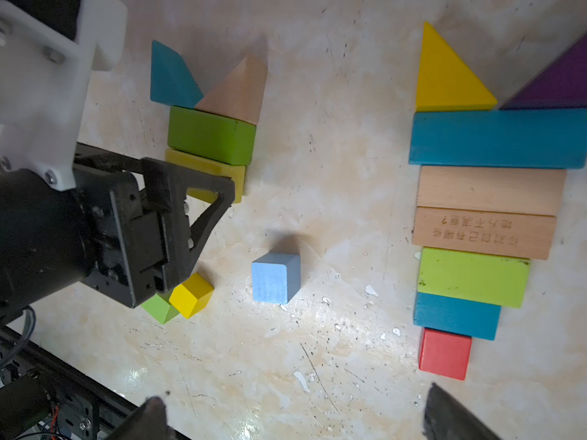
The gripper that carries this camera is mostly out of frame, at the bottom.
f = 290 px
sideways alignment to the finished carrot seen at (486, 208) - right: 11.5 cm
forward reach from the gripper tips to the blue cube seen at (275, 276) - 12.5 cm
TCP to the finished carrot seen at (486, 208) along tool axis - 10.7 cm
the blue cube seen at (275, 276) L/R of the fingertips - left
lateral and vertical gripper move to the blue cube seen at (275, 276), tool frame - left: 1.9 cm, then down: 2.8 cm
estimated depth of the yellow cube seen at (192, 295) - 25.8 cm
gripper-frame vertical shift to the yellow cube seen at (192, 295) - down: 6.3 cm
